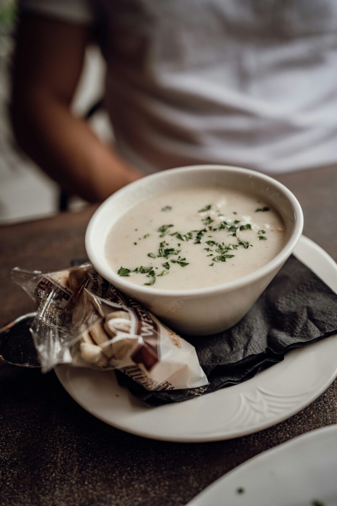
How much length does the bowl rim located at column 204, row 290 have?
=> 4.6in.
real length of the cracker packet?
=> 4.5in.
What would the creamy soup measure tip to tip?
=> 4.3in.
